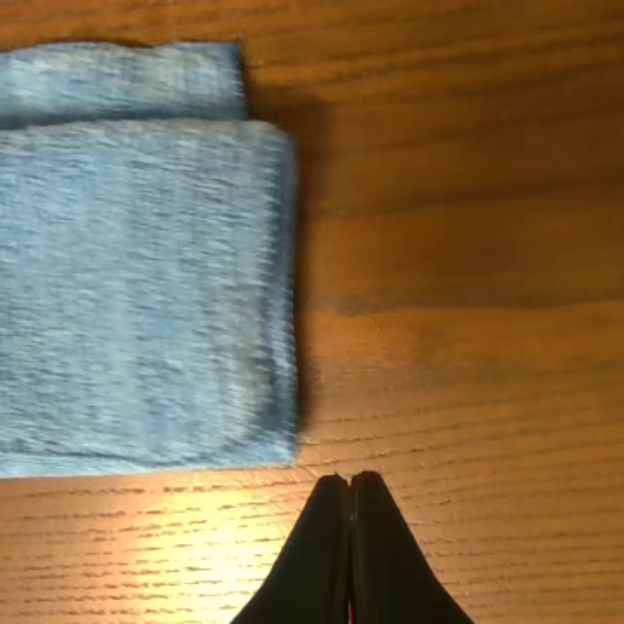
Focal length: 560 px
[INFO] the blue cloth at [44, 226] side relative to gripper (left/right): Left
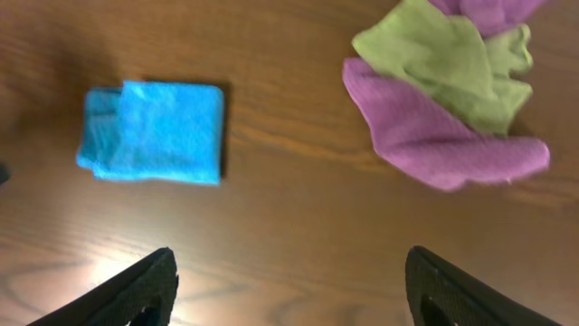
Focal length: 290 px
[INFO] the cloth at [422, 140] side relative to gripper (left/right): Right
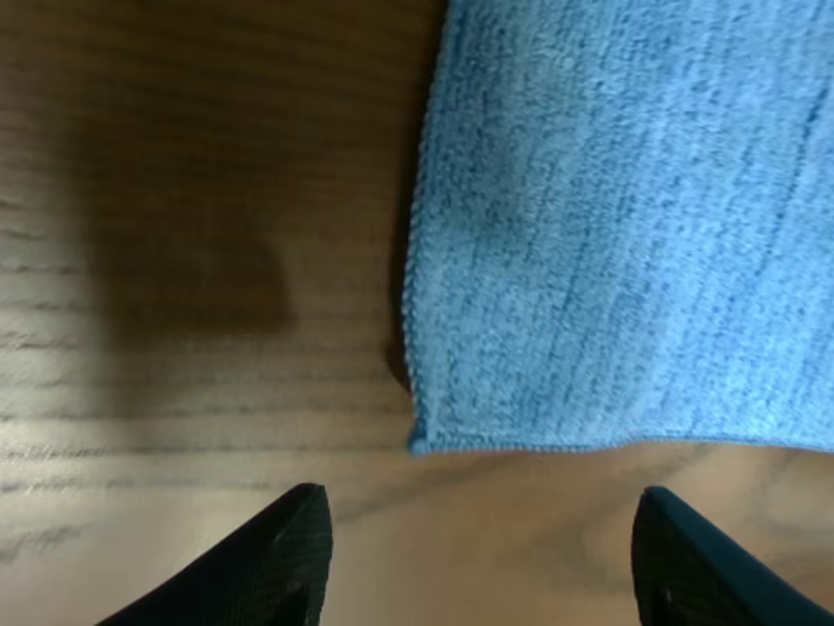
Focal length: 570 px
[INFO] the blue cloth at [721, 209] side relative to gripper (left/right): Right
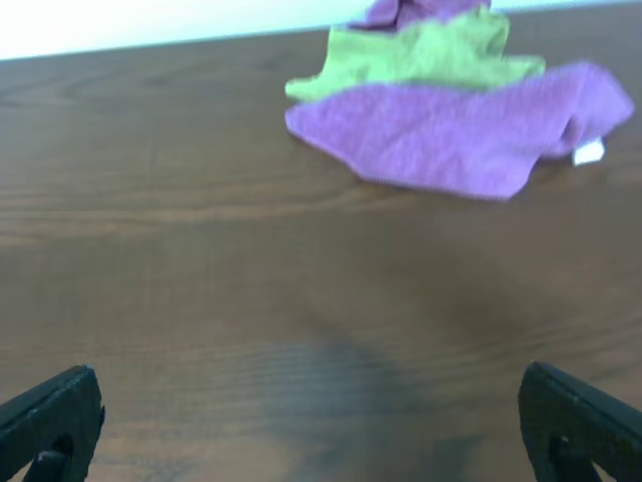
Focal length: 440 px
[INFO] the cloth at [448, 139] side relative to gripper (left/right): Right
